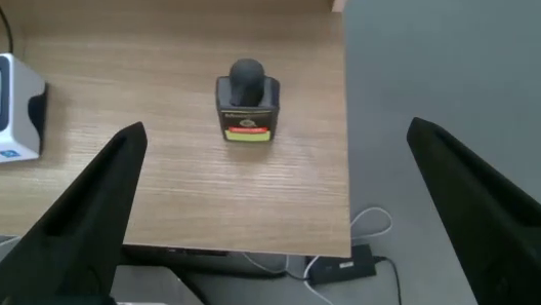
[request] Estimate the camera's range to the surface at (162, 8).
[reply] 47.2 cm.
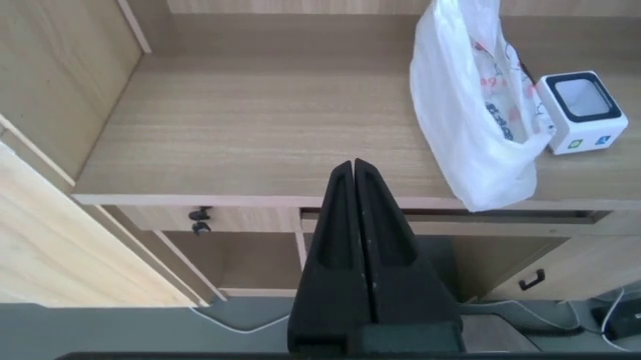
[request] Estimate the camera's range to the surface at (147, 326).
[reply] 101.9 cm.
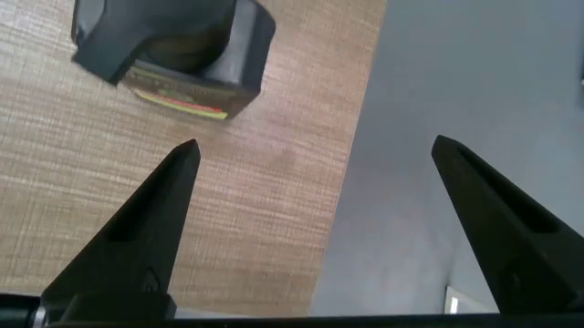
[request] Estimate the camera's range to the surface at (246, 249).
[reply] 21.2 cm.
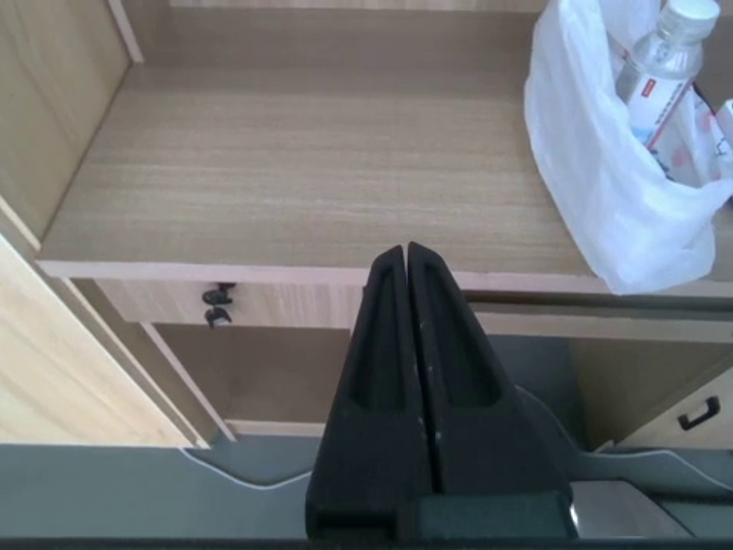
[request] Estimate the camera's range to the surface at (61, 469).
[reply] 102.6 cm.
